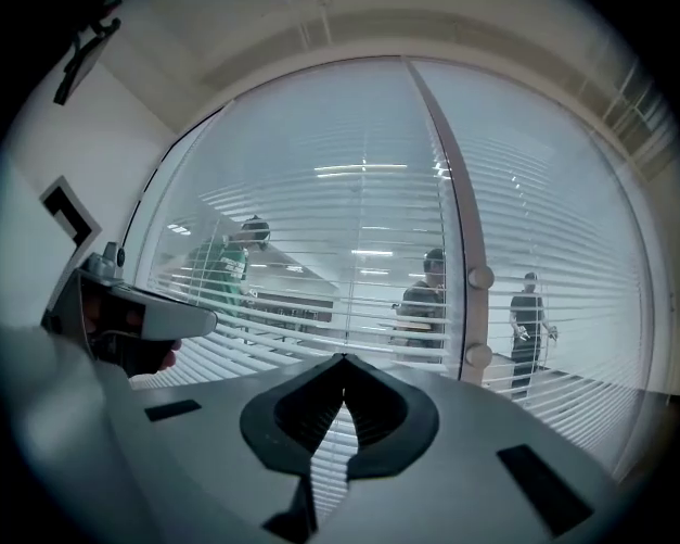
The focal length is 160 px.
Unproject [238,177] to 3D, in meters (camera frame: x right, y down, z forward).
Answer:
(-0.262, -0.242, 0.348)

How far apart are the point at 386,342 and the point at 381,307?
0.047 metres

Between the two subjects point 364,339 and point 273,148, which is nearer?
point 364,339

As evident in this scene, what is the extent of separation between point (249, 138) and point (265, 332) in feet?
1.850

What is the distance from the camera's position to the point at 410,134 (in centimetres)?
26.7

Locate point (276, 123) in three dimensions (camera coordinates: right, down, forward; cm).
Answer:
(-20.0, -46.2, 38.6)

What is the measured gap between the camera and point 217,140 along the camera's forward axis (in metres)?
0.473

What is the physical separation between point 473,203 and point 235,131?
77.6cm

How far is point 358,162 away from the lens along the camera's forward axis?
0.276m

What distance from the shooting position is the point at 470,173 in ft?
0.679

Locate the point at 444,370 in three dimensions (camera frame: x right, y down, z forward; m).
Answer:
(0.132, 0.126, 0.169)

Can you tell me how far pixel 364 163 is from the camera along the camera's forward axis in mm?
273

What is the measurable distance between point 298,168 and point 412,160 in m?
0.226

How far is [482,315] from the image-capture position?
0.527 feet

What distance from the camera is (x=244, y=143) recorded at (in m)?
0.391

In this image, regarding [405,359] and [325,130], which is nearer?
[405,359]

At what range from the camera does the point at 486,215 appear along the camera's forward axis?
187 mm

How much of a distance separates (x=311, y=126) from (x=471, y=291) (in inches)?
19.44

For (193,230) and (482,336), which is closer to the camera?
(482,336)

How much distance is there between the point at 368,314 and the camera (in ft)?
0.719

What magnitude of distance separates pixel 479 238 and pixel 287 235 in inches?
11.74
